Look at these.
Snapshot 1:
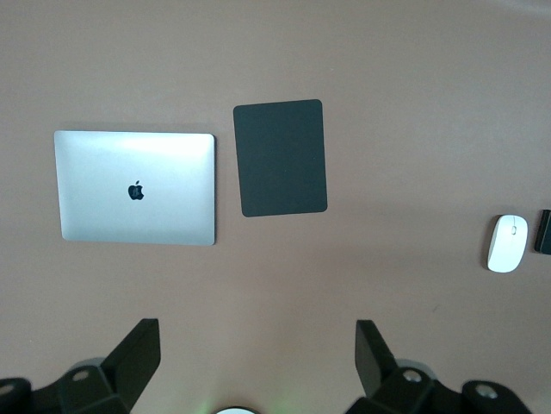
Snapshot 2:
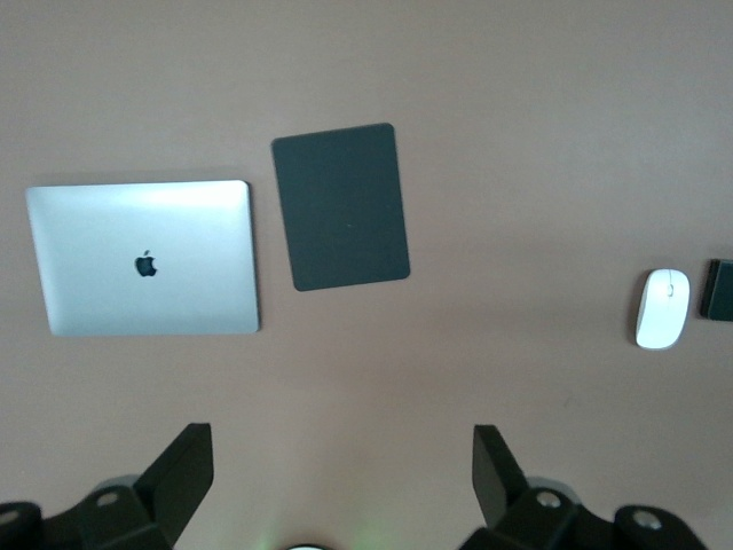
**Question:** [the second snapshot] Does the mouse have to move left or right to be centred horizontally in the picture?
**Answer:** left

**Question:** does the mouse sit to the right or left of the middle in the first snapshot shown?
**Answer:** right

